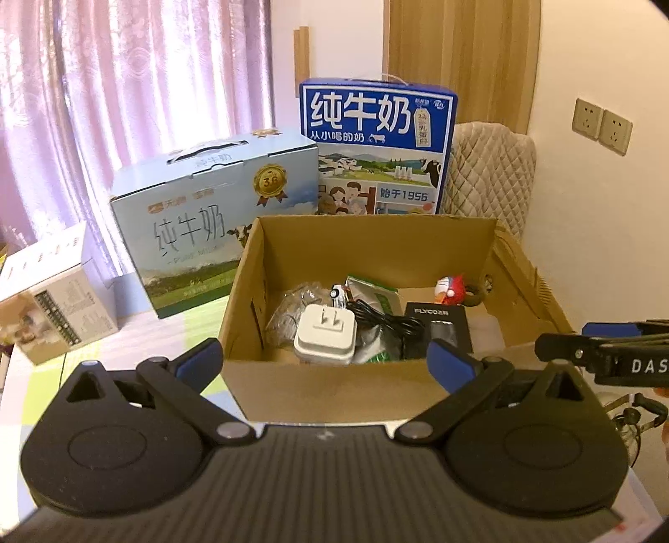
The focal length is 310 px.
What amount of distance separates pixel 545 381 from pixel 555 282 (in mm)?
886

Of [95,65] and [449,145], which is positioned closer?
[449,145]

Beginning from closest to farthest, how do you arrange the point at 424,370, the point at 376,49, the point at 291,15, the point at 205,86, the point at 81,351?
1. the point at 424,370
2. the point at 81,351
3. the point at 376,49
4. the point at 291,15
5. the point at 205,86

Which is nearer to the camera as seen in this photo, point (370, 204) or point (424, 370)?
point (424, 370)

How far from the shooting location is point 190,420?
0.061 metres

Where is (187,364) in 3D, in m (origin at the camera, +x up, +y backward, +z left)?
(-0.037, -0.104, 0.051)

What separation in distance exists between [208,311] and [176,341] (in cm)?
6.7

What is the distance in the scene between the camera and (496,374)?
0.080 m

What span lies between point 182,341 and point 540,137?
939 millimetres

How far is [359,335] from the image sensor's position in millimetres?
351

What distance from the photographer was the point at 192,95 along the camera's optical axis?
1008mm

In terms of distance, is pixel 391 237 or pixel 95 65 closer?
pixel 391 237

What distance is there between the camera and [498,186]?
66.0cm

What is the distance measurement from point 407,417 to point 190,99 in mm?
1249

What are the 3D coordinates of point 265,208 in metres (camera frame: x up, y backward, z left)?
(0.076, -0.400, 0.079)

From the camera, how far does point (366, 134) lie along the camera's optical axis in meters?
0.416

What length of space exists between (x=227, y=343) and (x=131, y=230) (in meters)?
0.198

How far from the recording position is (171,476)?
42 mm

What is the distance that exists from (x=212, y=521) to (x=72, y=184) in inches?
55.59

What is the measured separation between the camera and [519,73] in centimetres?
55.2

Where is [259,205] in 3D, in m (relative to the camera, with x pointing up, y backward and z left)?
(0.078, -0.392, 0.085)

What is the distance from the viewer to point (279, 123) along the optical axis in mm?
1166

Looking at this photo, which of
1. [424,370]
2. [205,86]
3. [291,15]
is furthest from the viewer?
[205,86]
